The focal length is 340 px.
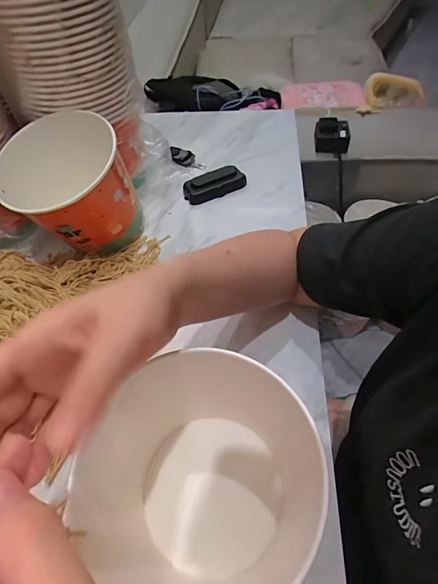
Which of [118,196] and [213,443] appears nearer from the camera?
[213,443]

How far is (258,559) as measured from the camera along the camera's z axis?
11.02 inches

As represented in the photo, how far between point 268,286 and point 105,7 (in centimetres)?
40.5

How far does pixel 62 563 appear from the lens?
105 mm

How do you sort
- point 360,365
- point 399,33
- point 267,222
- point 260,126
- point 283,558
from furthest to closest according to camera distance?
point 399,33, point 360,365, point 260,126, point 267,222, point 283,558

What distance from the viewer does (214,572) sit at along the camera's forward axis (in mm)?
277

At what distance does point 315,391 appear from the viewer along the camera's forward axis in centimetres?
37.9

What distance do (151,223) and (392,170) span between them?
56.0cm

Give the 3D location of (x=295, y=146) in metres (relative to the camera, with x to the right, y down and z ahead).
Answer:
(0.150, -0.284, 0.662)

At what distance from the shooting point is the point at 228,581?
27.0 cm

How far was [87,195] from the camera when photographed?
1.343ft

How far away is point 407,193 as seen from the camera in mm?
798

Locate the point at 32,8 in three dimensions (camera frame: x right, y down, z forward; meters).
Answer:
(-0.207, -0.315, 0.376)

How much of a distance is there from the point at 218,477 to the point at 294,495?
0.07 meters

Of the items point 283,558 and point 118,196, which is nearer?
point 283,558

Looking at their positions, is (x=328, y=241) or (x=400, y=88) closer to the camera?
(x=328, y=241)

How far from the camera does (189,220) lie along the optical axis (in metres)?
0.55

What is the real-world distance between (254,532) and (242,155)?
60.6 centimetres

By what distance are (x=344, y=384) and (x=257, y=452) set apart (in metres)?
0.72

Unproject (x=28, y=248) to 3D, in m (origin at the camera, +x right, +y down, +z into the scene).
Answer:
(-0.307, -0.069, 0.547)

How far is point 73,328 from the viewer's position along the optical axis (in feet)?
0.61

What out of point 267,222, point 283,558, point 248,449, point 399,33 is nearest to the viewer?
point 283,558

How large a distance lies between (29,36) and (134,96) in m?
0.15
